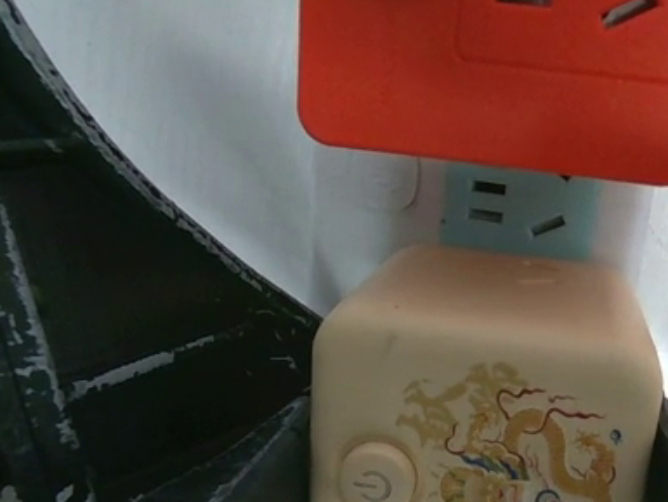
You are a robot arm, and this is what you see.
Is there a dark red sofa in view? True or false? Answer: False.
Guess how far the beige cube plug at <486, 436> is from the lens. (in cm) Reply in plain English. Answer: The z-distance from the camera to the beige cube plug at <486, 436> is 11.6 centimetres.
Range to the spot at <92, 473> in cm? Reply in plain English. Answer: The spot at <92, 473> lies at roughly 11.9 centimetres from the camera.
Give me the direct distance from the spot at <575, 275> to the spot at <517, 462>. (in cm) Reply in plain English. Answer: The spot at <575, 275> and the spot at <517, 462> are 5.1 centimetres apart.
